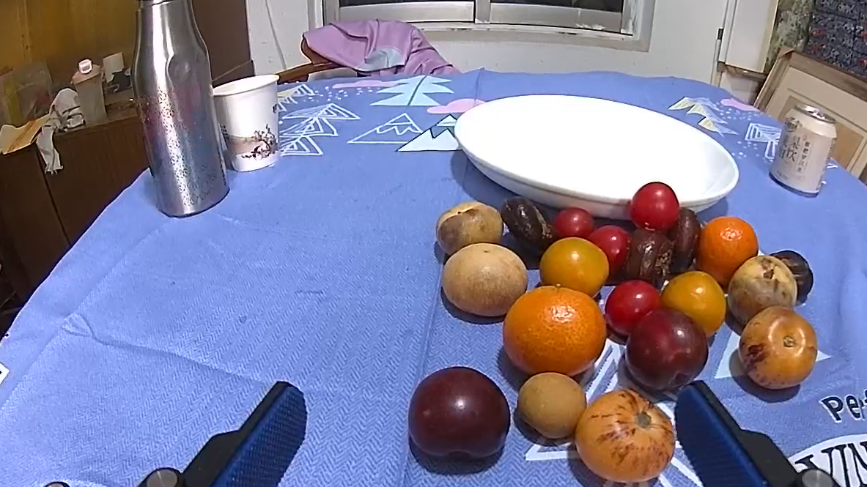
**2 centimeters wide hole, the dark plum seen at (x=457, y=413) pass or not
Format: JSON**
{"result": false}

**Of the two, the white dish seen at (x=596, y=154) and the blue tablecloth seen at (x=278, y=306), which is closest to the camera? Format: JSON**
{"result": "blue tablecloth"}

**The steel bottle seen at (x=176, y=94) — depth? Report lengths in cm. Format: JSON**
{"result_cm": 27.5}

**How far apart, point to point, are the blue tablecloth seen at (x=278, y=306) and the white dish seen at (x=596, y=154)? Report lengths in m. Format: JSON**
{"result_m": 0.320}

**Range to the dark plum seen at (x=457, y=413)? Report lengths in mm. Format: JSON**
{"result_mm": 159}

